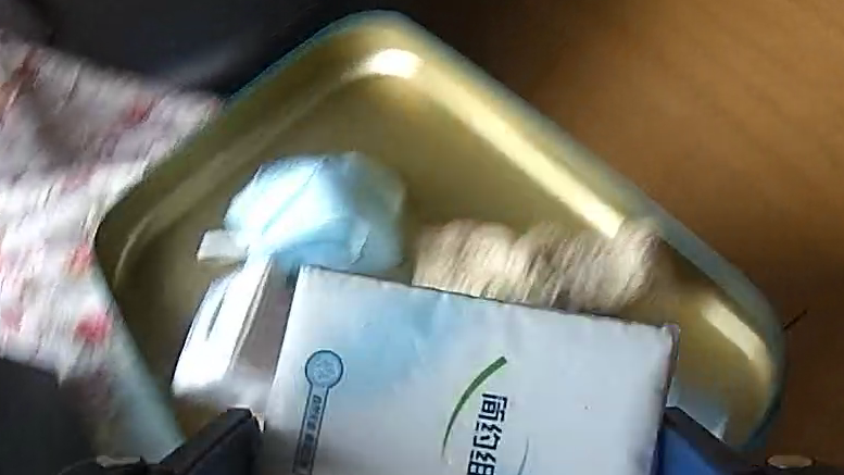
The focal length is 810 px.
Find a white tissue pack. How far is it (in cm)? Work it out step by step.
Pixel: (438, 427)
Edges: (267, 399), (652, 465)
Apparent size = sqrt((652 - 267)^2 + (465 - 399)^2) = 391 px
Real size ≈ 6.4 cm
Distance from the camera = focal length * real size / apparent size = 810 * 6.4 / 391 = 13.3 cm
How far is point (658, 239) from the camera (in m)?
0.286
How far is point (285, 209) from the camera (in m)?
0.323
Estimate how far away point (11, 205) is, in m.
0.431
